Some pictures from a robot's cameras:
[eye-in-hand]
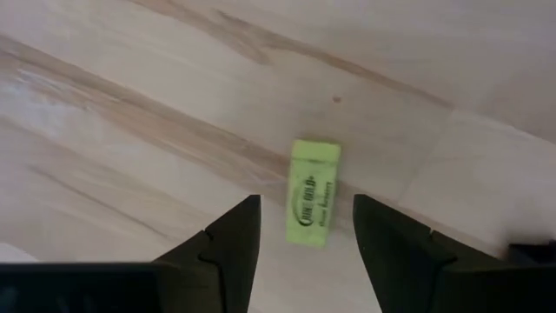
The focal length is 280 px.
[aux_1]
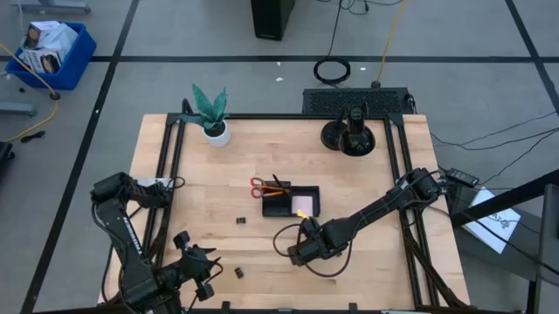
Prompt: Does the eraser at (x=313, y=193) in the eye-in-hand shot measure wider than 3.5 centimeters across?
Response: No.

